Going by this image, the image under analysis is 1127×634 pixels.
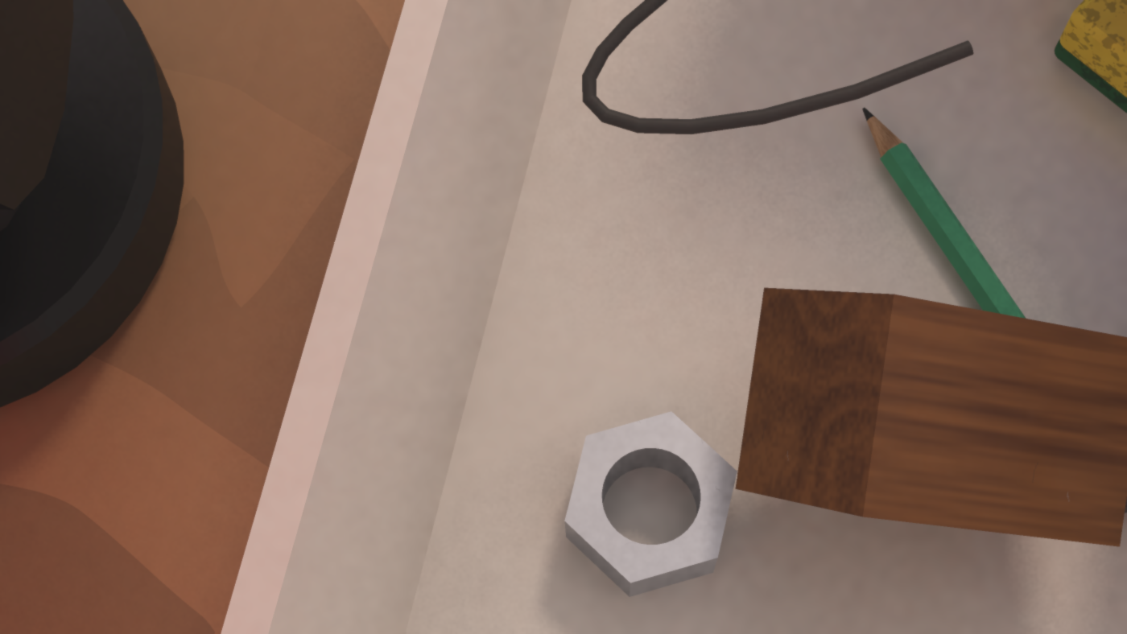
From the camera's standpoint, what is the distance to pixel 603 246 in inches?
20.52

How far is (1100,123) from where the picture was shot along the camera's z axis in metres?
0.529

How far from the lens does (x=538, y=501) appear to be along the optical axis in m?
0.500

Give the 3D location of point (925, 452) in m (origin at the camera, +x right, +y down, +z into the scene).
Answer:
(0.079, 0.030, 0.425)

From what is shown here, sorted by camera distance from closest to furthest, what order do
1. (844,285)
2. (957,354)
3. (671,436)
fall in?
(957,354) < (671,436) < (844,285)

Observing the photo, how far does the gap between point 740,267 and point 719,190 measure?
2.3 cm

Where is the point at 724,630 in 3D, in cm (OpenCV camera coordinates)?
(4.1, 7.9, 48.9)

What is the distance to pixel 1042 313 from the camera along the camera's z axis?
513 millimetres

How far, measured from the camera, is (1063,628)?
48.8cm

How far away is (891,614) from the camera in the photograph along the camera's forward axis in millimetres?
490

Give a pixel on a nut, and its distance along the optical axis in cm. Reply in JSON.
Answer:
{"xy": [673, 456], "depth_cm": 48.5}

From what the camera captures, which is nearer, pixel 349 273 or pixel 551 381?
pixel 349 273

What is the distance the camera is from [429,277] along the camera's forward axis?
407 mm

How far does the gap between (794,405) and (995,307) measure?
8.8cm

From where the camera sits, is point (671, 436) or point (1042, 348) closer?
point (1042, 348)

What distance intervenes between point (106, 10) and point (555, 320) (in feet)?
0.469

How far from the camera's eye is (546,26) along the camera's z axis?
50.5 cm

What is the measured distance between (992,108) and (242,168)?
20.6cm
